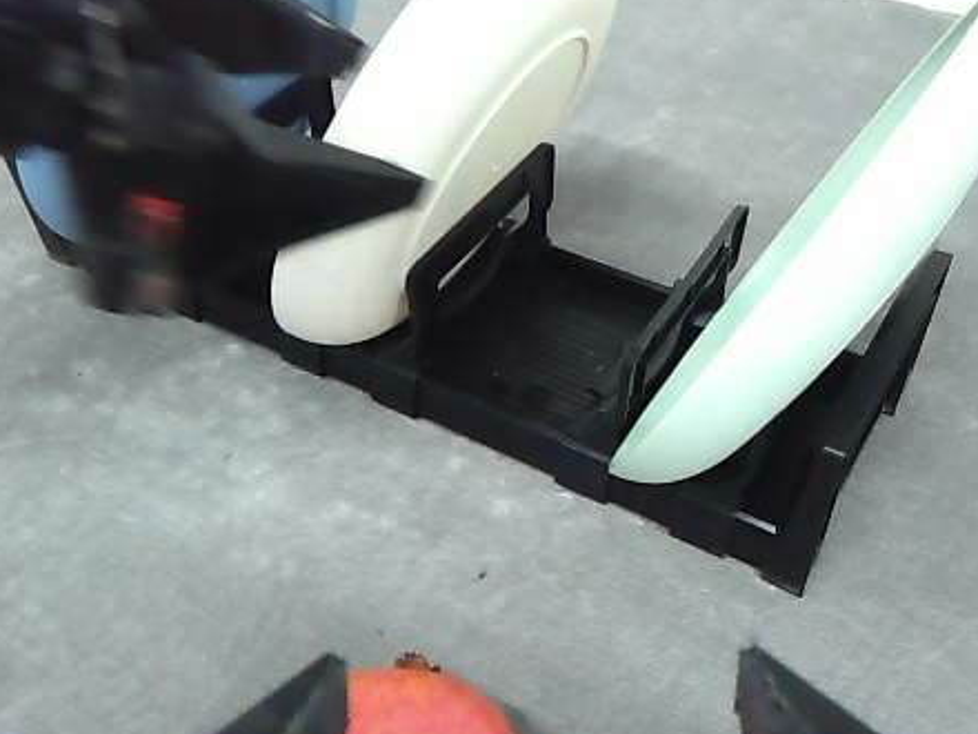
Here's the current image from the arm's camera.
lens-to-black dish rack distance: 44.8 cm.
